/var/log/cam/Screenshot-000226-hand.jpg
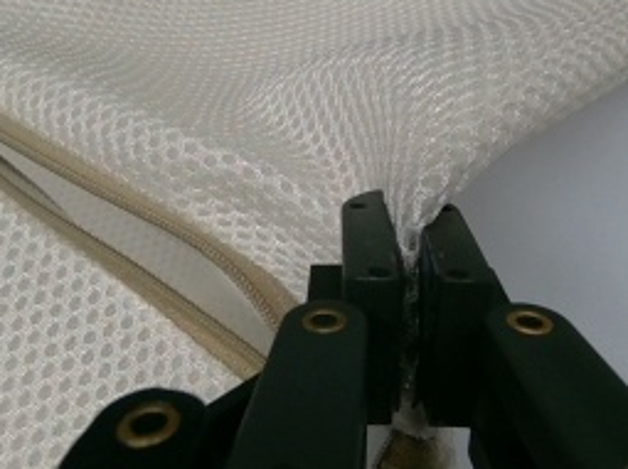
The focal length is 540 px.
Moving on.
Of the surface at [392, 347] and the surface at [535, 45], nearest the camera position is the surface at [392, 347].
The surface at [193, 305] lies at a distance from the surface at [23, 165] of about 8.0 cm.
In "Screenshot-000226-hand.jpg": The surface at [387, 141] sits 11.9 cm from the camera.
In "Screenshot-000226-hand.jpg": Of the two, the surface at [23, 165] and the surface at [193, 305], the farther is the surface at [23, 165].
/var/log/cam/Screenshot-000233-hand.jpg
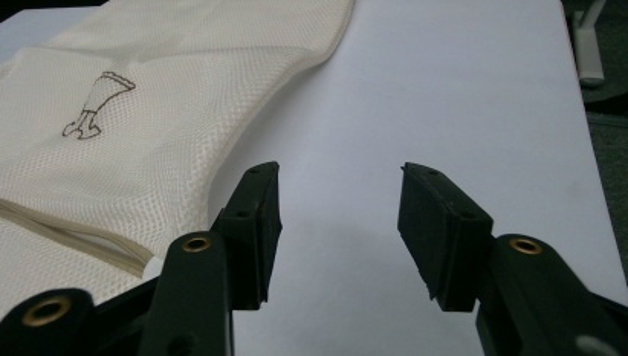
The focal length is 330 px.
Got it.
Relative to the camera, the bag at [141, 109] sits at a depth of 29.4 cm.
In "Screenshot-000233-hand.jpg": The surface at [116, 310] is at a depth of 6.1 cm.
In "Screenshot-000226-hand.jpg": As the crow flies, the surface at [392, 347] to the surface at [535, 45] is 9.1 cm.
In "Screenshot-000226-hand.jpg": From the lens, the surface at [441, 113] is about 11.3 cm away.
